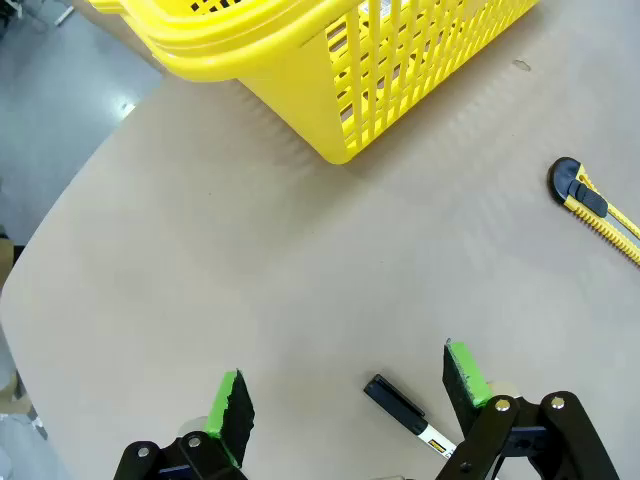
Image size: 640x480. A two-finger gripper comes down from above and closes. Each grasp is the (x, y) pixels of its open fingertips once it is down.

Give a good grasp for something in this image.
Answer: [[391, 433], [431, 396]]

